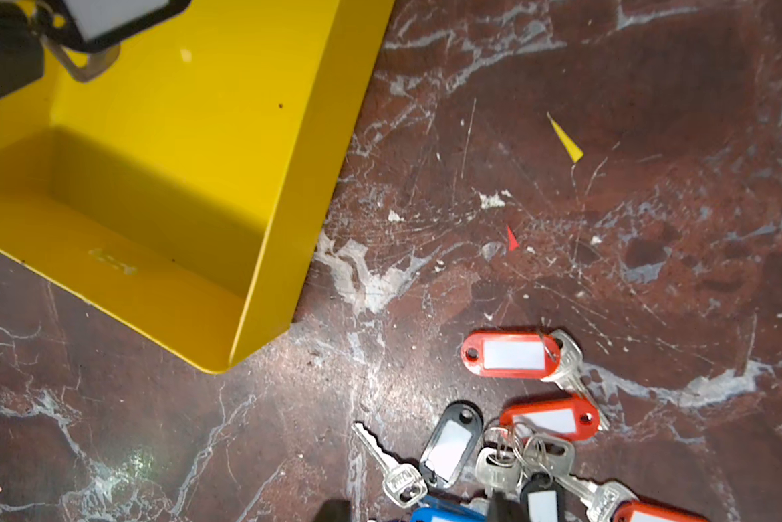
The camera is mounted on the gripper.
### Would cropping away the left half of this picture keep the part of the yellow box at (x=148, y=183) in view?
No.

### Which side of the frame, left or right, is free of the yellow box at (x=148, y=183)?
Right.

